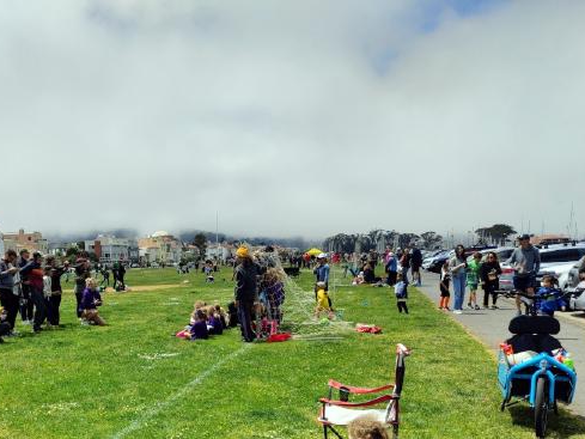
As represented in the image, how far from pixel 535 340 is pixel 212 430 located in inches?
155

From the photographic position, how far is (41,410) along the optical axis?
8050 mm

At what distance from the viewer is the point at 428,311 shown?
19803mm

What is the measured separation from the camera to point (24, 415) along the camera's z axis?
7837mm

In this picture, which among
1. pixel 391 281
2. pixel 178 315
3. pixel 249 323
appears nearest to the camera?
pixel 249 323

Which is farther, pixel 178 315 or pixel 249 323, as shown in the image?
pixel 178 315

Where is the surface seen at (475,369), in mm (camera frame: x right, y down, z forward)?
(2971, 2433, 10280)

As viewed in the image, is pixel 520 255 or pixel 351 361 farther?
pixel 520 255

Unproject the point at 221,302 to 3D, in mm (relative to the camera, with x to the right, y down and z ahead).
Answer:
(-2895, 3387, 25480)

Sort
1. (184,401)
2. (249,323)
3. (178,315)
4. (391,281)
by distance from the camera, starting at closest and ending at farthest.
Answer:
(184,401) < (249,323) < (178,315) < (391,281)

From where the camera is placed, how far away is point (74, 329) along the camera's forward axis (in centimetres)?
1686

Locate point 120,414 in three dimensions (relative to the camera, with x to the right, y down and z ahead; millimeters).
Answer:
(-2164, 2450, 7757)

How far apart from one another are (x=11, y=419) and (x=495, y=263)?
1792 cm

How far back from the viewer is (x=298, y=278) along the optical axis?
4468cm

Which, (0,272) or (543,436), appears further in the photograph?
(0,272)

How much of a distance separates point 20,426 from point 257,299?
763cm

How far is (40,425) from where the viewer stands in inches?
290

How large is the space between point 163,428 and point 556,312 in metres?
14.9

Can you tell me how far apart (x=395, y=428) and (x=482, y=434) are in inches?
62.3

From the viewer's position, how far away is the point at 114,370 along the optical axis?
10632 mm

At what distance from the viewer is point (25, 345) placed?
13910 mm

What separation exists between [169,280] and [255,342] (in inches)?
1554

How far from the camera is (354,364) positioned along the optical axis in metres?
10.8
